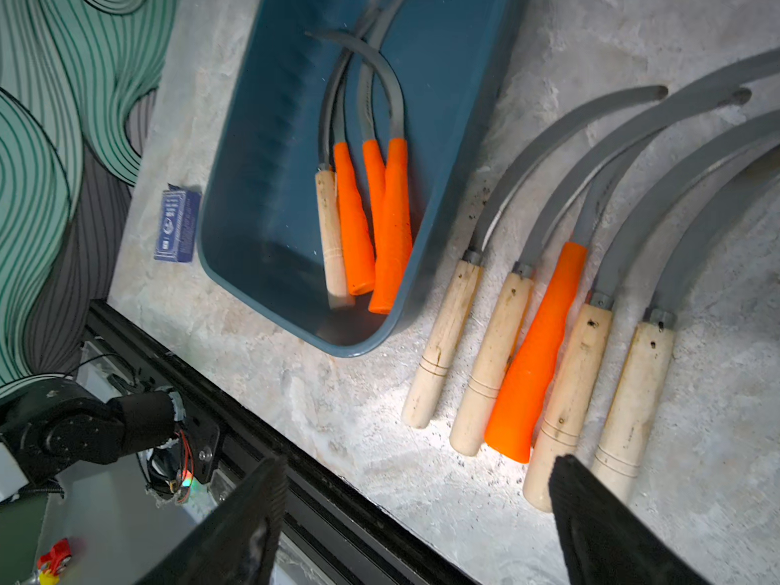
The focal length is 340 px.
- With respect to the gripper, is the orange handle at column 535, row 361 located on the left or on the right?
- Right, judging by the image.
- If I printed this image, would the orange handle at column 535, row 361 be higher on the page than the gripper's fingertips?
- Yes.
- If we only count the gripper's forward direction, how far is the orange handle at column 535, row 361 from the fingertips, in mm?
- About 121 mm.
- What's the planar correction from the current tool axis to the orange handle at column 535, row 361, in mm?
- Move 83 mm right and 58 mm down.
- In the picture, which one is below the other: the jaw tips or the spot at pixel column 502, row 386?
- In the picture, the jaw tips are below the spot at pixel column 502, row 386.
